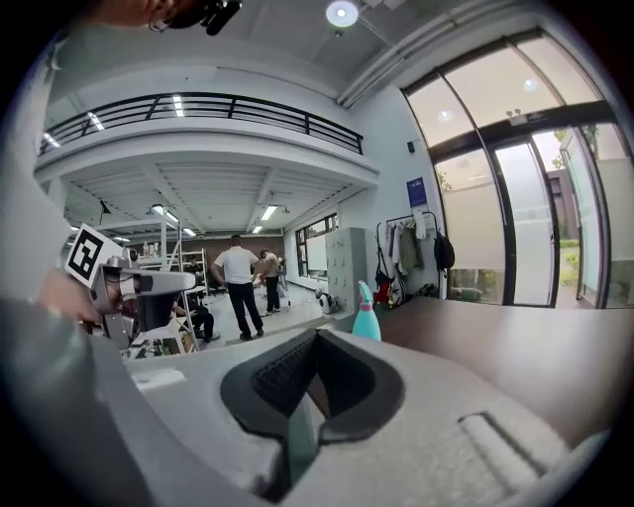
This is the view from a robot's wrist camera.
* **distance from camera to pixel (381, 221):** 2.62m
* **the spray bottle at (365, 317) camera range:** 0.37m
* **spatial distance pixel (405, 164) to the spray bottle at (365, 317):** 2.72m
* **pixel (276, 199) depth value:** 3.48m
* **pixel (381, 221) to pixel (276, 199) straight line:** 2.47m
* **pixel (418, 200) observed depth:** 1.99m
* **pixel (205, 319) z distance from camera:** 2.01m
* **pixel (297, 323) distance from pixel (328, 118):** 4.08m
